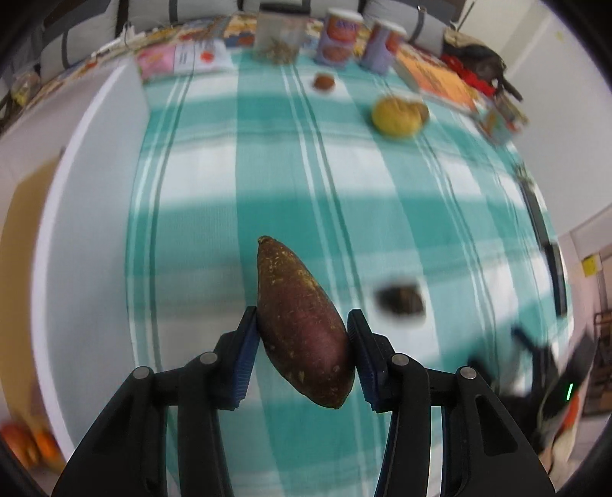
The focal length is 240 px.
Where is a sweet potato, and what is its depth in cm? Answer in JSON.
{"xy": [305, 338], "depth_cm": 9.1}
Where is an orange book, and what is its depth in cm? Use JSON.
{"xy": [434, 82], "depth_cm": 35.9}
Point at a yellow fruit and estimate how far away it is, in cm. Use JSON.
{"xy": [398, 118], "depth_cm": 23.5}
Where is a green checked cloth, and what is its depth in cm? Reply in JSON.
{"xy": [247, 154], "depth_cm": 22.4}
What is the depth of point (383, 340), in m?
0.087
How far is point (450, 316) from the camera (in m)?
0.201
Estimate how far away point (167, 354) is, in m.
0.150
